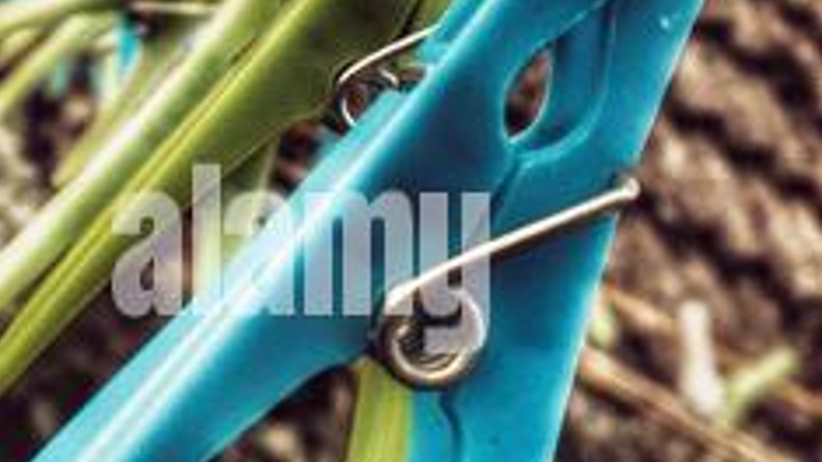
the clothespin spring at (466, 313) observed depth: 4.2 in.
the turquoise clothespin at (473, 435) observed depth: 4.3 in.
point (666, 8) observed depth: 4.4 in.
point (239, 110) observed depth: 4.4 in.
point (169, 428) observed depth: 3.7 in.
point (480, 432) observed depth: 4.3 in.
